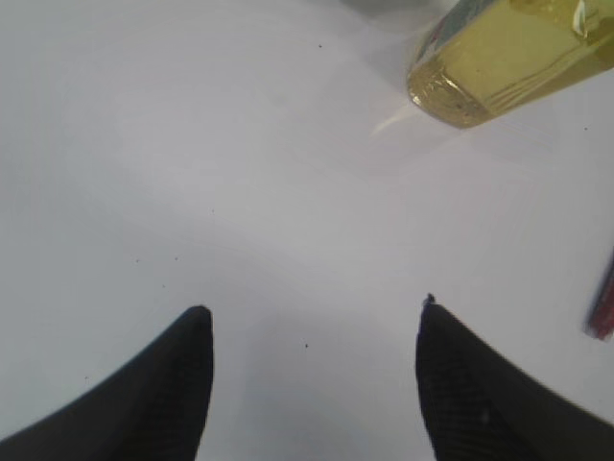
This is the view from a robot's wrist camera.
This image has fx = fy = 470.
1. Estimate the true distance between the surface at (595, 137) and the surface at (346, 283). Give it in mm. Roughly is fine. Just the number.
202
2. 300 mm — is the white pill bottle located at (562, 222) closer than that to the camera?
Not in frame.
